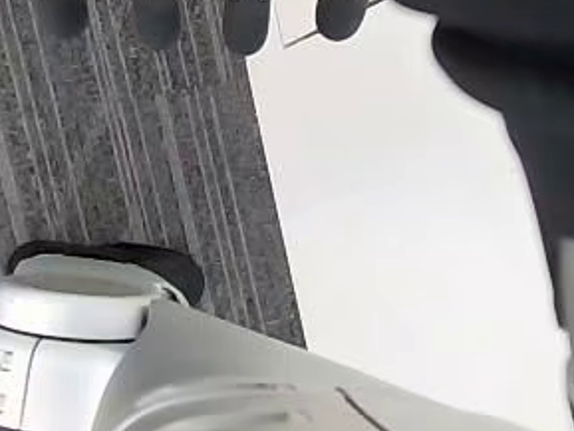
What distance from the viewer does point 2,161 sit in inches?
21.30

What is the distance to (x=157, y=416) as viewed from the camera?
0.114m

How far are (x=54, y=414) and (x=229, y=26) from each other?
162 mm

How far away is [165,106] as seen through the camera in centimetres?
59.6

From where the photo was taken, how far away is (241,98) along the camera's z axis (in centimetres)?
62.5

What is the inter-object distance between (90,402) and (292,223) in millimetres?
466

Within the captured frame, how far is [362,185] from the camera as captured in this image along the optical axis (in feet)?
1.851

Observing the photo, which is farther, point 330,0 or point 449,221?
point 449,221

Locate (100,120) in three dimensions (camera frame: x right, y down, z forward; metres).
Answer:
(-0.178, -0.091, 0.572)

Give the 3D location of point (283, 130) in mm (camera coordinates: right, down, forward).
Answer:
(-5, -93, 660)

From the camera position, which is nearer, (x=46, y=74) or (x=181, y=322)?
(x=181, y=322)

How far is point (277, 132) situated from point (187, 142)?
4.12 inches

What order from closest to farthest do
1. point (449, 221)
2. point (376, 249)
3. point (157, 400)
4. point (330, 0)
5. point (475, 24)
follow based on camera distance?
point (475, 24)
point (157, 400)
point (330, 0)
point (449, 221)
point (376, 249)

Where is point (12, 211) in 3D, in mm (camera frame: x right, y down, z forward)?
(-249, -4, 548)

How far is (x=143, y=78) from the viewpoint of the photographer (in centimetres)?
58.6

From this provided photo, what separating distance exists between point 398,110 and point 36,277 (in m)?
0.306

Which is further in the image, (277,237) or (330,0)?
(277,237)

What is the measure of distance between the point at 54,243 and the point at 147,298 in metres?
0.333

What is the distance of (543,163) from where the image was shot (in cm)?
6.3

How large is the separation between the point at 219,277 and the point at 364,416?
20.77 inches

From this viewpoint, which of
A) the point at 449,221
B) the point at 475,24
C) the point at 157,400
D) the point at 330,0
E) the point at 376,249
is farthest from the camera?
the point at 376,249

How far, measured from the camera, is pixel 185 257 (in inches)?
24.01

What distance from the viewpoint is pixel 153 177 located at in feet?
1.956
